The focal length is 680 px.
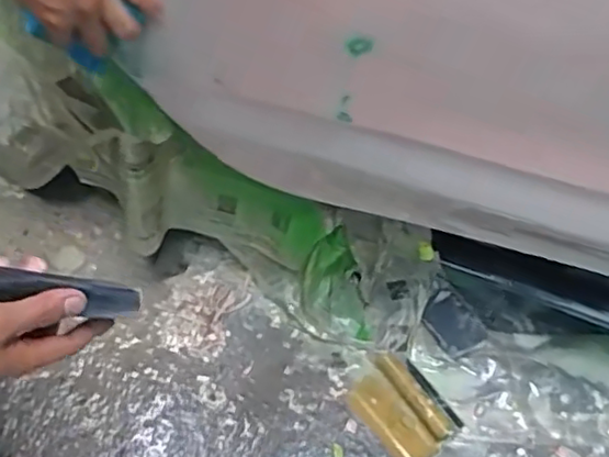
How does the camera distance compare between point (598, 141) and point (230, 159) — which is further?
point (230, 159)

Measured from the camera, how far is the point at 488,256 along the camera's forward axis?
936 millimetres

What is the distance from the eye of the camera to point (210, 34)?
2.027ft

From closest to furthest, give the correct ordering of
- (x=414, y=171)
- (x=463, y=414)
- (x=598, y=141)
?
(x=598, y=141) < (x=414, y=171) < (x=463, y=414)

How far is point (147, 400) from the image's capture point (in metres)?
0.971

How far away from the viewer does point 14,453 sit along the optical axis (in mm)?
915

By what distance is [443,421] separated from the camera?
38.95 inches

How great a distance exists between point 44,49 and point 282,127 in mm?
304

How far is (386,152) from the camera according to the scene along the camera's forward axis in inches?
27.27

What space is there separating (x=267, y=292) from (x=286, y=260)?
8.4 centimetres

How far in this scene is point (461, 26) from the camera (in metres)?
0.564

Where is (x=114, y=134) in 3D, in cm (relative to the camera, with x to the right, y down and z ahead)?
(-24.6, -12.2, 87.1)

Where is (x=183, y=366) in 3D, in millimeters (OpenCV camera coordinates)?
(-181, 207, 1002)

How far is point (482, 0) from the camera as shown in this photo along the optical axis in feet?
1.786

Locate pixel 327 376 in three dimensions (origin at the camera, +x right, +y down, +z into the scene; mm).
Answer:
(33, 220, 1017)

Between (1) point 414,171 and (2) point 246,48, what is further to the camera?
(1) point 414,171

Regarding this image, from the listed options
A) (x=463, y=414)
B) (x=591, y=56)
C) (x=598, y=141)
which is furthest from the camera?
(x=463, y=414)

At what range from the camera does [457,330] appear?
1049 mm

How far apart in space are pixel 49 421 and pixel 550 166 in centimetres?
73.5

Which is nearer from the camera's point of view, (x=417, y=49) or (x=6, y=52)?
(x=417, y=49)

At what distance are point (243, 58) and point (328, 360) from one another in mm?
537

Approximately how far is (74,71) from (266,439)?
1.816ft

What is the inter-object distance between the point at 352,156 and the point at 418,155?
66 millimetres
